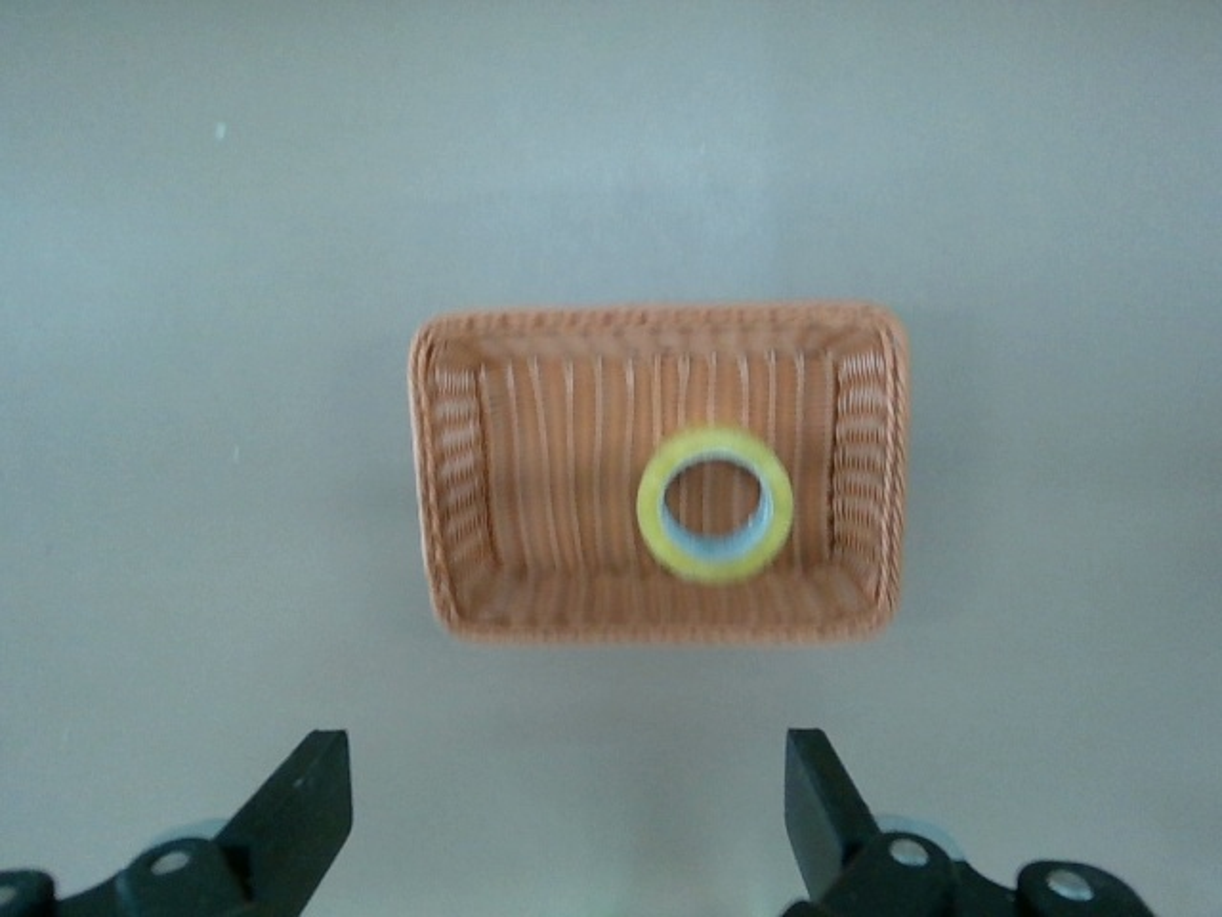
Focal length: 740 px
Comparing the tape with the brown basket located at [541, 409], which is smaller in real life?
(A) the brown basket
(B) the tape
(B)
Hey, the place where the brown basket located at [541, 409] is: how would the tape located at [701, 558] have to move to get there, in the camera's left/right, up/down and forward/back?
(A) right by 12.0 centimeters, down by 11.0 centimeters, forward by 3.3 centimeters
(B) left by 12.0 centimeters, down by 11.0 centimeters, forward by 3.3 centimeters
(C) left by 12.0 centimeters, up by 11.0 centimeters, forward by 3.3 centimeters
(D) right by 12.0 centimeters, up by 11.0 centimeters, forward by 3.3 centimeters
(C)
